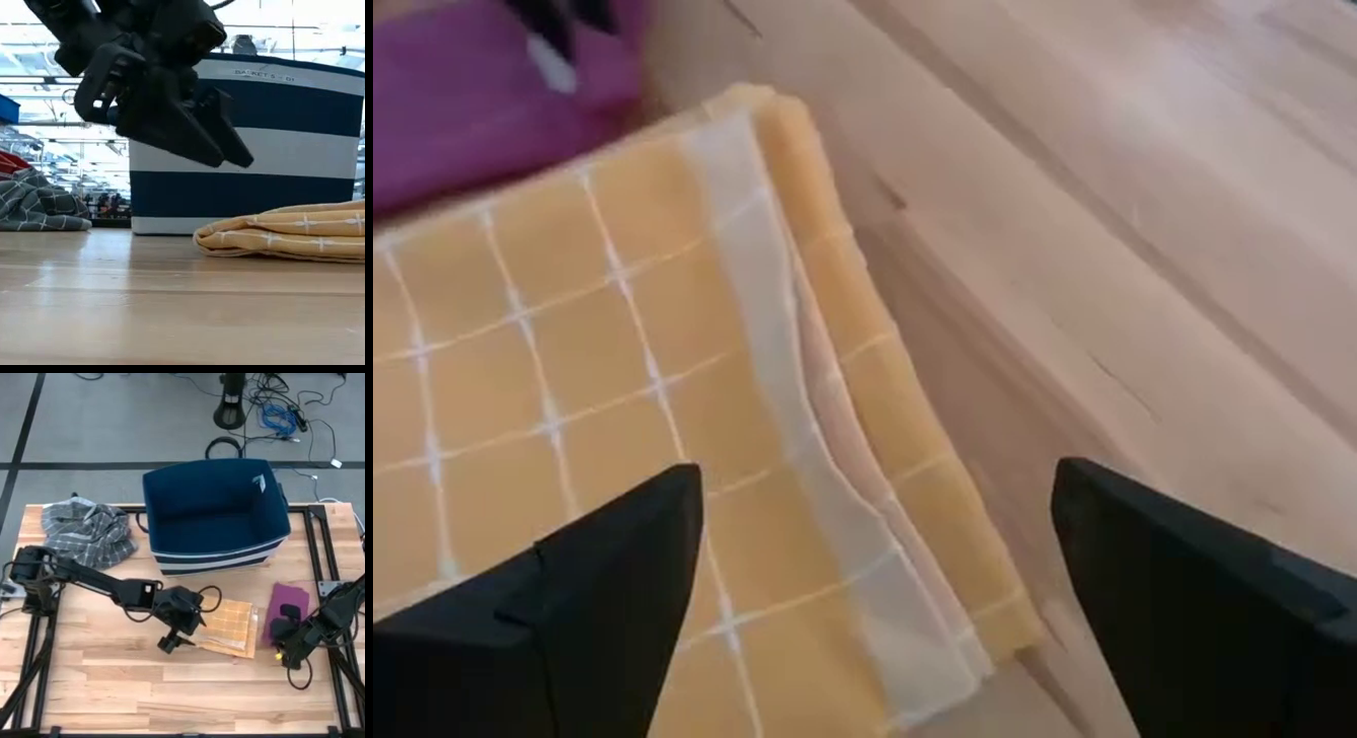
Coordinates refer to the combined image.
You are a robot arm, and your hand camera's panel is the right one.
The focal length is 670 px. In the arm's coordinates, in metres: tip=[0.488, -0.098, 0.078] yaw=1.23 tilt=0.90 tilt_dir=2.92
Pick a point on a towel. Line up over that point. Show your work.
Towel: pixel (872, 595)
Going straight down, the gripper lands at: (911, 593)
Error right in the picture ≈ -0.010 m
Error up in the picture ≈ -0.001 m
Picture right, in the arm's axes = (cos(yaw), sin(yaw)) = (cos(1.23), sin(1.23)) = (0.334, 0.942)
Picture up, in the arm's axes = (-sin(yaw), cos(yaw)) = (-0.942, 0.334)
Move = error right × picture right + error up × picture up = -0.010 × (0.334, 0.942) + (-0.001) × (-0.942, 0.334) = (-0.002, -0.010) m
Target = tip + move = (0.488, -0.098) + (-0.002, -0.010) = (0.486, -0.108) m
Distance to move = √((-0.002)² + (-0.010)²) = 0.010 m
Lined up before the move (within 0.02 m)? 0.010 < 0.02, so yes
